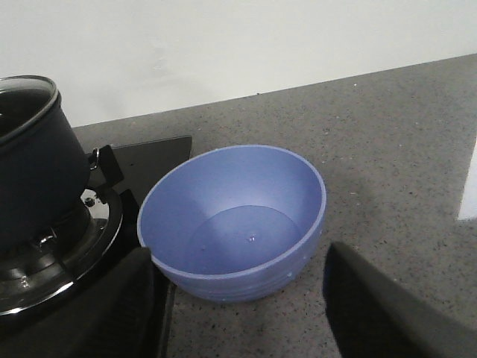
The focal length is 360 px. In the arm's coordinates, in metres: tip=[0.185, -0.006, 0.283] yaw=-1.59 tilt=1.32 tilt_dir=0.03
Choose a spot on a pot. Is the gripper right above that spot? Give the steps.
Pot: at (43, 160)
Going straight down, the gripper lands: below the picture
Gap right in the picture ≈ -0.163 m
Gap up in the picture ≈ 0.167 m
Picture right, in the arm's axes = (cos(yaw), sin(yaw)) = (cos(-1.59), sin(-1.59)) = (-0.019, -1.000)
Picture up, in the arm's axes = (-sin(yaw), cos(yaw)) = (1.000, -0.019)
Move = gap right * picture right + gap up * picture up = -0.163 * (-0.019, -1.000) + 0.167 * (1.000, -0.019) = (0.170, 0.160) m
Target = tip + move = (0.185, -0.006) + (0.170, 0.160) = (0.355, 0.154) m
Distance to move = sqrt(0.170^2 + 0.160^2) = 0.233 m
Lined up (within 0.02 m)? 0.233 >= 0.02, so no
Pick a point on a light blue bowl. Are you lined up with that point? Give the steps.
Light blue bowl: at (229, 225)
Going straight down, the gripper lands: below the picture
Gap right in the picture ≈ -0.041 m
Gap up in the picture ≈ 0.181 m
Picture right, in the arm's axes = (cos(yaw), sin(yaw)) = (cos(-1.59), sin(-1.59)) = (-0.019, -1.000)
Picture up, in the arm's axes = (-sin(yaw), cos(yaw)) = (1.000, -0.019)
Move = gap right * picture right + gap up * picture up = -0.041 * (-0.019, -1.000) + 0.181 * (1.000, -0.019) = (0.182, 0.038) m
Target = tip + move = (0.185, -0.006) + (0.182, 0.038) = (0.367, 0.032) m
Distance to move = sqrt(0.182^2 + 0.038^2) = 0.186 m
Lined up (within 0.02 m)? 0.186 >= 0.02, so no
